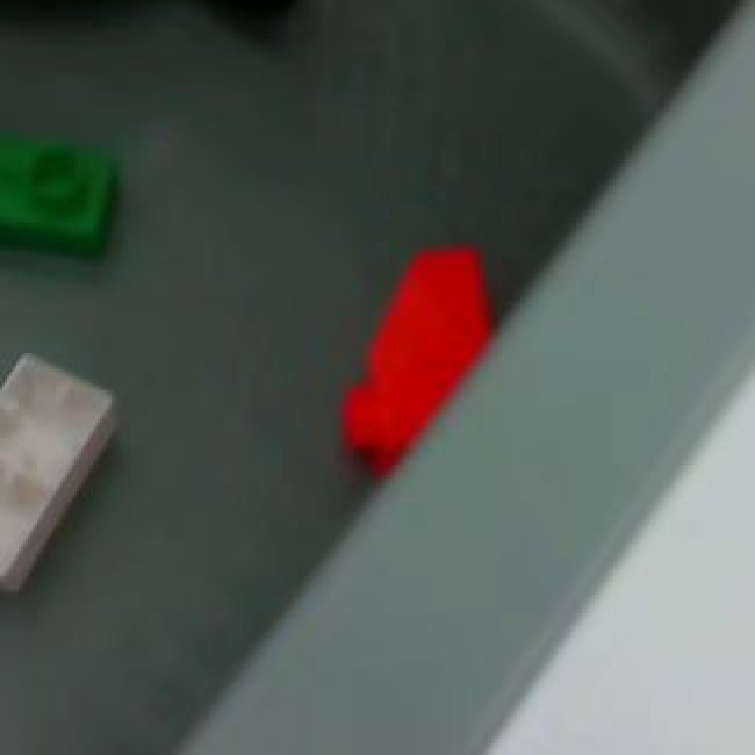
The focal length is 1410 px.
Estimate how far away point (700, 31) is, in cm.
24.9
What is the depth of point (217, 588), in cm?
21.8
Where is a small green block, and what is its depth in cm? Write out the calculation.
Position in the image: (19, 193)
Edge pixels: (5, 242), (22, 139)
Span in pixels = sqrt((22 - 5)^2 + (242 - 139)^2) = 104 px
True span: about 1.7 cm
Depth = focal length * true span / span in pixels = 1410 * 1.7 / 104 = 23.0 cm
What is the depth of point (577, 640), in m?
0.221
